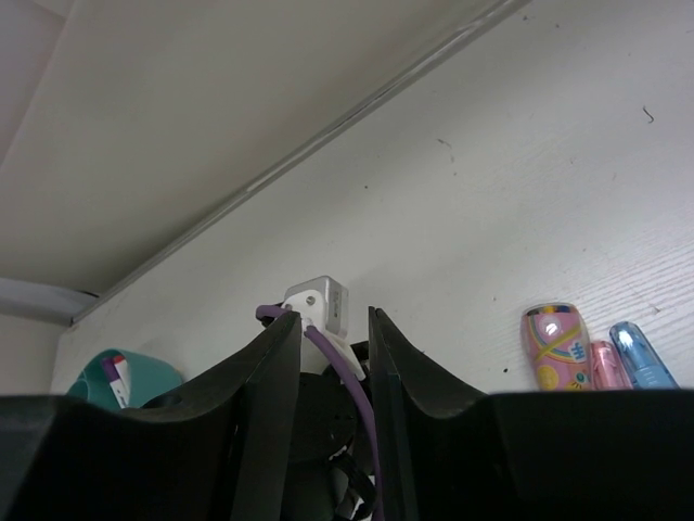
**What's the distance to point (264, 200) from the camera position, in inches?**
roughly 25.6 in

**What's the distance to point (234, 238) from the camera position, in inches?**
roughly 25.8 in

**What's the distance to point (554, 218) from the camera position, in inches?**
roughly 15.4 in

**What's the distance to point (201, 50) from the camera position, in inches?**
roughly 19.6 in

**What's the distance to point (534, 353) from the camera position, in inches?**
roughly 12.8 in

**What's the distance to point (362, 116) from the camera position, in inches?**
roughly 23.6 in

